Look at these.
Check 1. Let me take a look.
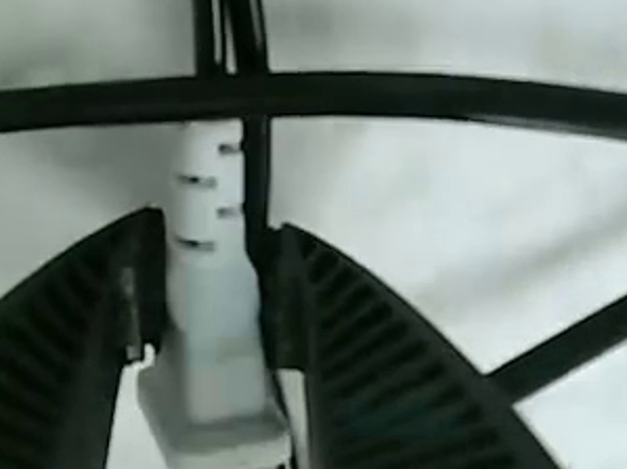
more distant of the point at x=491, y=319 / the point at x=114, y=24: the point at x=491, y=319
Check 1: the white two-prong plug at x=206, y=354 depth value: 0.123 m
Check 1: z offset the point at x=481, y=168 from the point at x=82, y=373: 0.028 m
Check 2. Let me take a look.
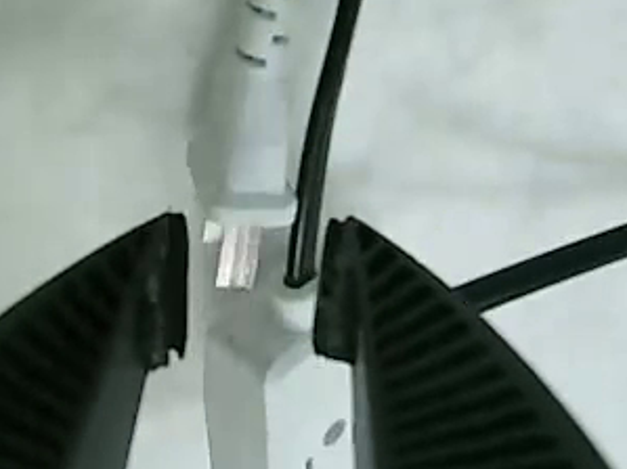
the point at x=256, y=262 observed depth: 0.171 m
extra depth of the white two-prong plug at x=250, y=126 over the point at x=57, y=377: 0.048 m
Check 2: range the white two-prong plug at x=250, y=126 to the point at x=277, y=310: 0.038 m
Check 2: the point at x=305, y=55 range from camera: 0.152 m
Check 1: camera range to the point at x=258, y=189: 0.125 m
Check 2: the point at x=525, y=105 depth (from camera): 0.159 m
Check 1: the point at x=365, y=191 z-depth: 0.132 m
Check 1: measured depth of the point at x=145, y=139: 0.127 m
